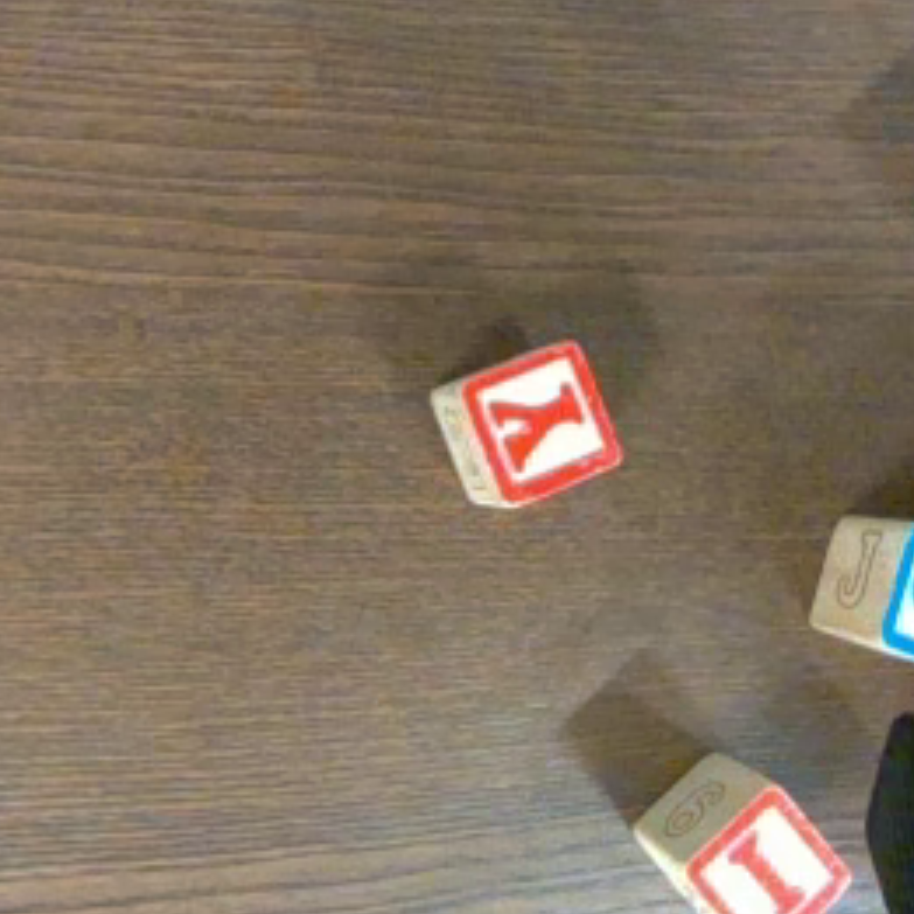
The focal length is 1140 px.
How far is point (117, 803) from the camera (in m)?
0.267
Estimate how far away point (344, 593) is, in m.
0.277
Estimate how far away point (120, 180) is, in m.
0.279
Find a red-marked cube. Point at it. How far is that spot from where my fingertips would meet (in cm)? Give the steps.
Where the fingertips would meet: at (316, 789), depth ~ 9.5 cm
Red-marked cube: at (527, 432), depth ~ 25.1 cm
Forward = object depth - fingertip depth = 25.1 - 9.5 = 15.6 cm
Right of the fingertips ~ 4.5 cm
Down from the fingertips ~ -2.4 cm
Straight-line distance = sqrt(forward**2 + right**2 + down**2) = sqrt(15.6**2 + 4.5**2 + (-2.4)**2) = 16.4 cm
